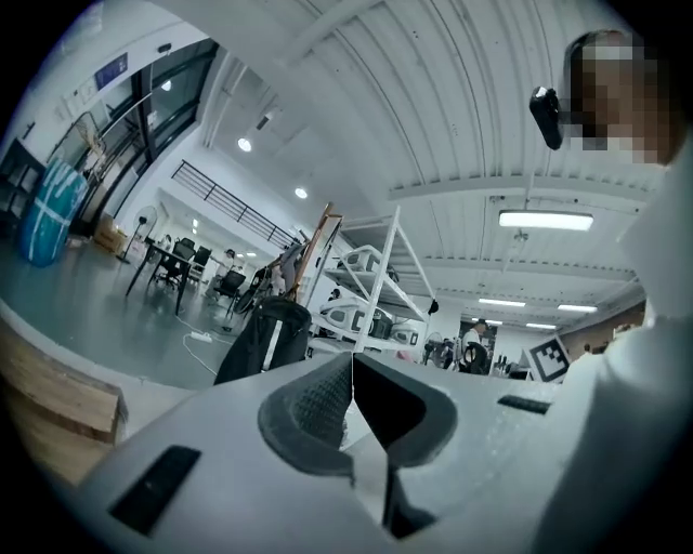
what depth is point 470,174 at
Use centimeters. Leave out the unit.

139.5

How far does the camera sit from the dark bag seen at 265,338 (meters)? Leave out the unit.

0.610

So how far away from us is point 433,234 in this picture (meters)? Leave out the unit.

2.598

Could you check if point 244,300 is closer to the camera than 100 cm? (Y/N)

N

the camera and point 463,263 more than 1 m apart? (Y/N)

Y

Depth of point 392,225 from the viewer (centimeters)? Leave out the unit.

109.6

